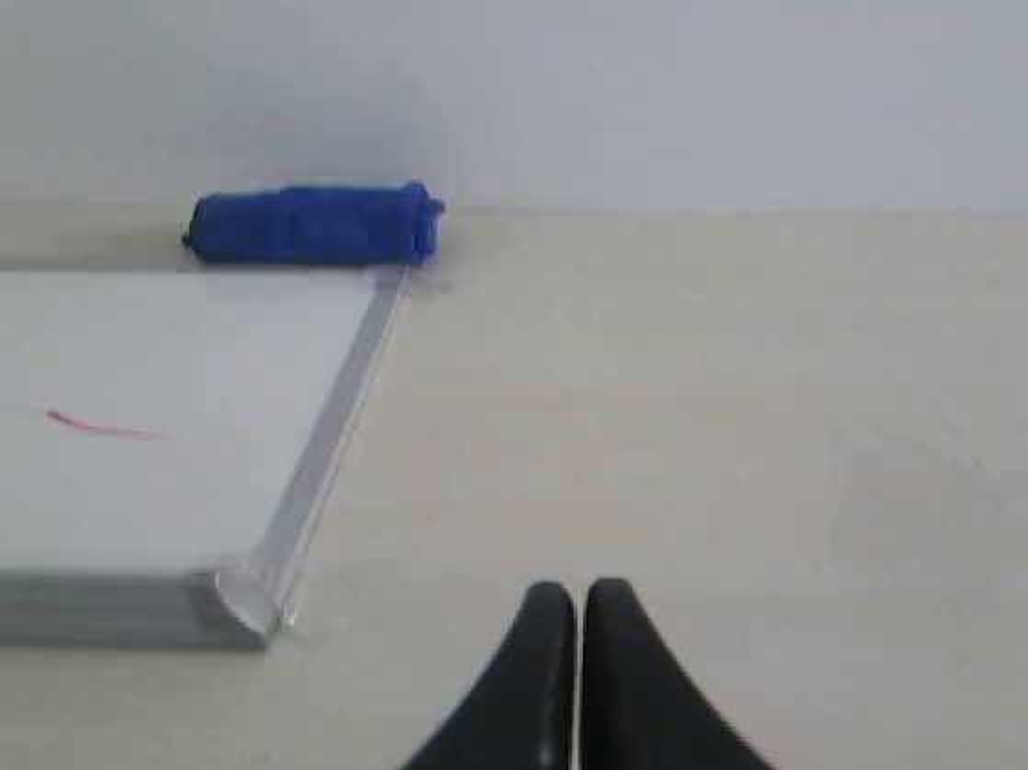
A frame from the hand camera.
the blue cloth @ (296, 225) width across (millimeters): 51
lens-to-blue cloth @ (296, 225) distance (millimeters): 576
